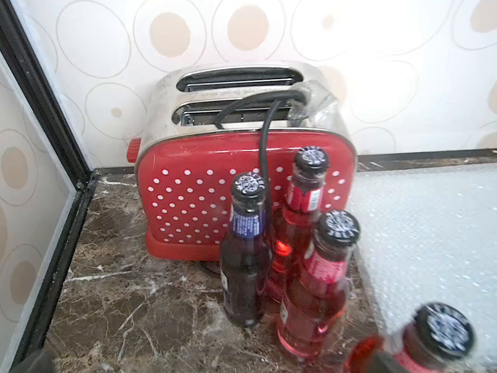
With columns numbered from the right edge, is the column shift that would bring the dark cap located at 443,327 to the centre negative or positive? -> Positive.
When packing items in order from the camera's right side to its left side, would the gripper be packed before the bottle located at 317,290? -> No.
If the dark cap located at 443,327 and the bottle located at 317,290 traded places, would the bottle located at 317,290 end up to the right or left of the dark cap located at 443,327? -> Right.
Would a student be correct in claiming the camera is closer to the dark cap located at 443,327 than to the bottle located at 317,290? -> Yes.
